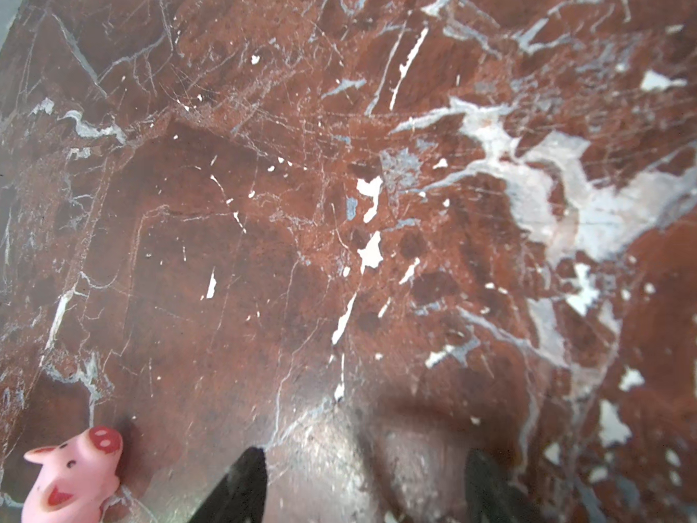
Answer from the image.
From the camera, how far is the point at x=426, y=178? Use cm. Relative to the camera, the point at x=426, y=178 sits at a depth of 12 cm.
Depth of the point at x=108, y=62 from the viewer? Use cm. Along the camera's viewing axis, the point at x=108, y=62 is 28 cm out.
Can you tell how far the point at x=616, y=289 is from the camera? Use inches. The camera sees the point at x=616, y=289 at a depth of 4 in.
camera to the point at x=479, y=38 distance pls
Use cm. Along the camera's viewing axis, the point at x=479, y=38 is 13 cm out.
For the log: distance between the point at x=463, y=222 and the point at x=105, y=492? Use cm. As the crow flies, the point at x=463, y=222 to the point at x=105, y=492 is 19 cm.
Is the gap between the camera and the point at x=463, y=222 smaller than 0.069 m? nope
